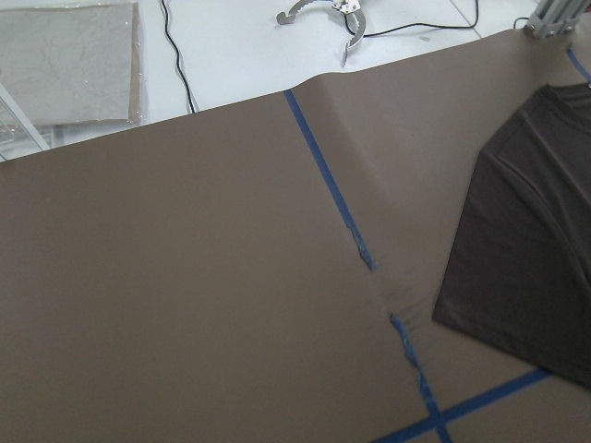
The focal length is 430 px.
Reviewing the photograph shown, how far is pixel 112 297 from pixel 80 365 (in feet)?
0.217

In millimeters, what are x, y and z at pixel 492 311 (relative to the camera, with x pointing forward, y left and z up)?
(427, -195, -87)

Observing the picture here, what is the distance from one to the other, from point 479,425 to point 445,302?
0.112 meters

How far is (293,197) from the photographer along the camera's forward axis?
475 millimetres

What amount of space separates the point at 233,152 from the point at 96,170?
0.153 metres

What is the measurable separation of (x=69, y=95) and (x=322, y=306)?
50.7 cm

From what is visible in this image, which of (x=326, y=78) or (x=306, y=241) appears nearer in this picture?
(x=306, y=241)

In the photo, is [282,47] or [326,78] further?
[282,47]

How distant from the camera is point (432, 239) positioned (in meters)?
0.460

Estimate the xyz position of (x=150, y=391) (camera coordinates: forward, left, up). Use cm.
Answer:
(38.0, 12.8, -14.9)

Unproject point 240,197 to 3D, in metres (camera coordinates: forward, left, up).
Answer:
(0.473, 0.061, 0.030)

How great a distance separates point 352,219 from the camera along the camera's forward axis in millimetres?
467

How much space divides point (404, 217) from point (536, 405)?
0.707ft

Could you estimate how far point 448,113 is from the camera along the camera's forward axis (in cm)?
54.1

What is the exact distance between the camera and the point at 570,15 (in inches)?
22.97

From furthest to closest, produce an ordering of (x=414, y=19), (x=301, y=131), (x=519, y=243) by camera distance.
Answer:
1. (x=414, y=19)
2. (x=301, y=131)
3. (x=519, y=243)

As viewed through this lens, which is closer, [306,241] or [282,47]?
[306,241]

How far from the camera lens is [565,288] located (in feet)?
1.445

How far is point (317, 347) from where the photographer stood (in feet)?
1.325

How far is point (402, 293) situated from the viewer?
432mm

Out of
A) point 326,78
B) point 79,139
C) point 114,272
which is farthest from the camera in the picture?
point 79,139

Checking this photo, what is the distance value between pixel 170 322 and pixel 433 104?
40.7cm

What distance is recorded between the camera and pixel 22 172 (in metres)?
0.475
